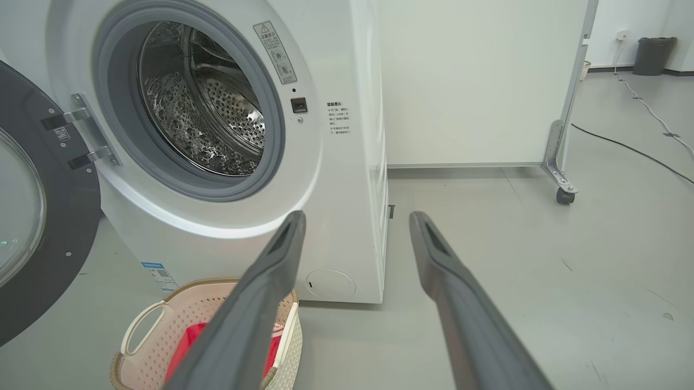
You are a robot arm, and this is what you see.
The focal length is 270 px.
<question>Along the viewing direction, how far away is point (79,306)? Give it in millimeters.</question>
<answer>About 685 mm.</answer>
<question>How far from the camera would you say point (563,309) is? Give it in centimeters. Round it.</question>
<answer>Around 52 cm.</answer>
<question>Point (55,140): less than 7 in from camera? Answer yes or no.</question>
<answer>No</answer>
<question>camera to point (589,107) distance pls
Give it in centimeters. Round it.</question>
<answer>Point (589,107) sits about 153 cm away.</answer>
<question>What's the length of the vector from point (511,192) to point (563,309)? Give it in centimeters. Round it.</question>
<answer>Looks like 47 cm.</answer>
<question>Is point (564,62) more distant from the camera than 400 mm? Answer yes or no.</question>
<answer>Yes</answer>
